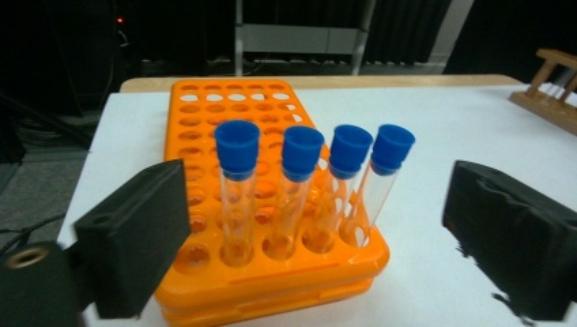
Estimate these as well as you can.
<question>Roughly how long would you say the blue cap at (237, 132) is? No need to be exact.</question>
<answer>22 mm.</answer>
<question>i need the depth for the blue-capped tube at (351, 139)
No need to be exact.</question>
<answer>123 mm.</answer>
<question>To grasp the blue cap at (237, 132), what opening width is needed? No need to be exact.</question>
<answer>14 mm.</answer>
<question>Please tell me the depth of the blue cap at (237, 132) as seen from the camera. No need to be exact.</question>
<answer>110 mm.</answer>
